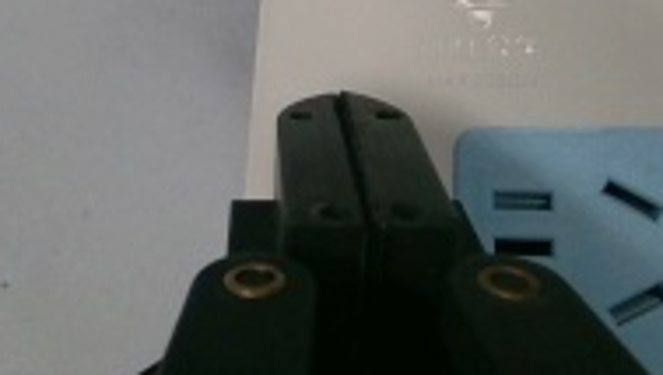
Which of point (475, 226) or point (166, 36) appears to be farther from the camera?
point (166, 36)

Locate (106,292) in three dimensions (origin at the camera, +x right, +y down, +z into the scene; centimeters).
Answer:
(-4.3, 2.0, 14.7)

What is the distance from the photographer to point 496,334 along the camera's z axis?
0.07m

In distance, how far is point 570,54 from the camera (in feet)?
0.37

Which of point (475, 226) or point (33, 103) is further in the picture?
point (33, 103)

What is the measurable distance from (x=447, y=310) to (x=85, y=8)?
0.395 ft

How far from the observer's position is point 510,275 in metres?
0.07

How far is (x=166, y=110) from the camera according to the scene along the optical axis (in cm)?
15.2

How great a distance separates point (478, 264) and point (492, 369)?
14mm

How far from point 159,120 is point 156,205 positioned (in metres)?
0.02

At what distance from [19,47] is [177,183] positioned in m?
0.05

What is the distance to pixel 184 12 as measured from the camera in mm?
156

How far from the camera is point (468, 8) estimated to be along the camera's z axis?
11.6 centimetres

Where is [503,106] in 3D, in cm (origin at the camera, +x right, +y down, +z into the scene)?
(2.5, -1.2, 11.3)

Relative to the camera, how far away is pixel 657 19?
0.11 m

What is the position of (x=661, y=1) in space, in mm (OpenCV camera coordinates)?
(47, -27, 112)

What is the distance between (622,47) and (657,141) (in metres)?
0.01

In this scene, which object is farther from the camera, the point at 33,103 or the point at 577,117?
the point at 33,103

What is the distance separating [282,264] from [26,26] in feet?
0.39

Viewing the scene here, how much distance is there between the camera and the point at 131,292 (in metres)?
0.15

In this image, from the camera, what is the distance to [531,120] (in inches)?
4.40
